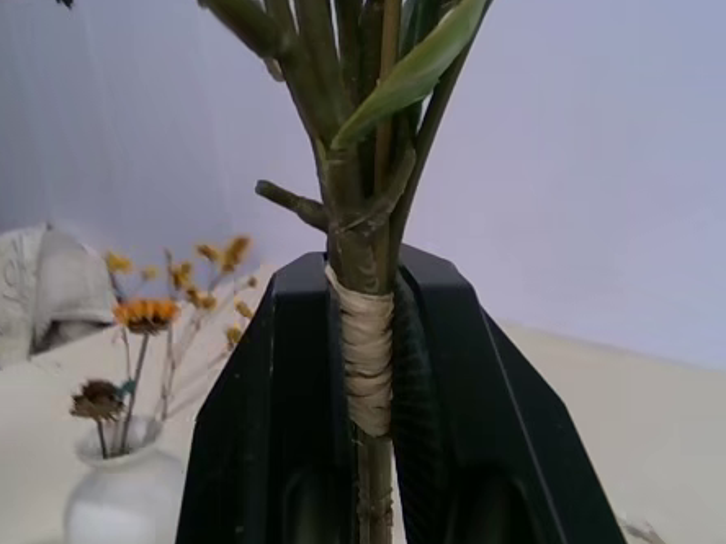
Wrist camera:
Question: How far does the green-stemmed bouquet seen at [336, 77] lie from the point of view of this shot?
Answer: Looks like 6.8 centimetres.

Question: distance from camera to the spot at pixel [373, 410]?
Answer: Looks like 8.2 centimetres.

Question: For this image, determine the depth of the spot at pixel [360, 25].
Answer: Depth: 7.0 centimetres.

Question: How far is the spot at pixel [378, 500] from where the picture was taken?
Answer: I'd say 9.3 centimetres.

